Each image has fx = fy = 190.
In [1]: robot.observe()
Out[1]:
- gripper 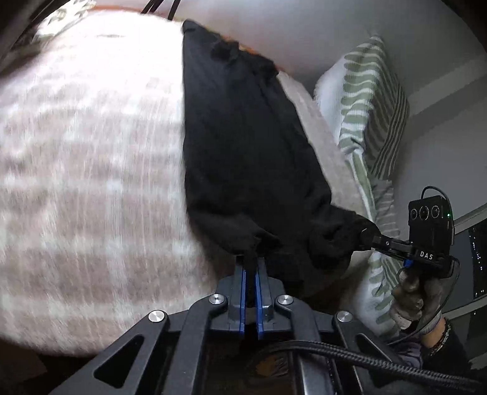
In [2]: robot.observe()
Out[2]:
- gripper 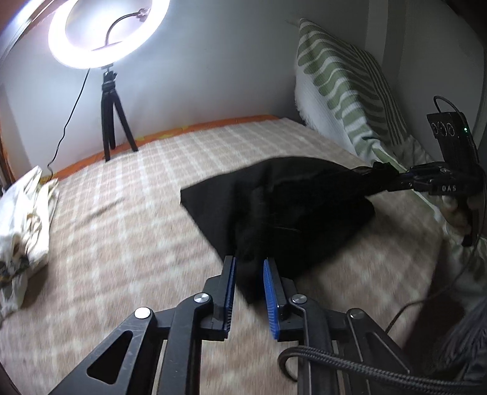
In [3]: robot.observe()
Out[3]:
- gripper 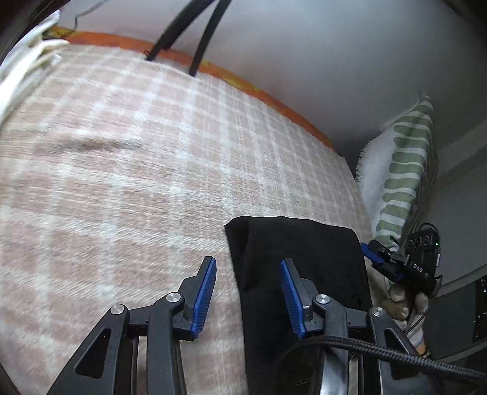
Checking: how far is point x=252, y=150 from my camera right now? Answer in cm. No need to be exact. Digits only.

23

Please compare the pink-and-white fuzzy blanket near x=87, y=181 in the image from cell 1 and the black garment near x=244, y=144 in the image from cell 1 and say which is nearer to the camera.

pink-and-white fuzzy blanket

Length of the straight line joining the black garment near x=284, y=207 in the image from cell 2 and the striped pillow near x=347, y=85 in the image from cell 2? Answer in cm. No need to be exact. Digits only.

47

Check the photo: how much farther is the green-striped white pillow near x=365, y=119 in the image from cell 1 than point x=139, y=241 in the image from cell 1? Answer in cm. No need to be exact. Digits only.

34

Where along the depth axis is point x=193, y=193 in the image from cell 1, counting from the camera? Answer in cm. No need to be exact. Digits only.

15

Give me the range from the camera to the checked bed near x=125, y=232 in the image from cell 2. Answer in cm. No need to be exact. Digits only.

21

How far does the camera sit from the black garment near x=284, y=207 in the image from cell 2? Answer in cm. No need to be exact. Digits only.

21

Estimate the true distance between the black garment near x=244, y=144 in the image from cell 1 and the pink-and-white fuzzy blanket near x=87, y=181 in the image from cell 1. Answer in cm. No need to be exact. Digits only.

15

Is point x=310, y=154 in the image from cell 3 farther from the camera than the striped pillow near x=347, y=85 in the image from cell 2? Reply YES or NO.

NO.

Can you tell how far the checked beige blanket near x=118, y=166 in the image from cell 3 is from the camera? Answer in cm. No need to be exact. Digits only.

12

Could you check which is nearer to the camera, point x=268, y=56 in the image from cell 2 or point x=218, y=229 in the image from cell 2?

point x=218, y=229 in the image from cell 2

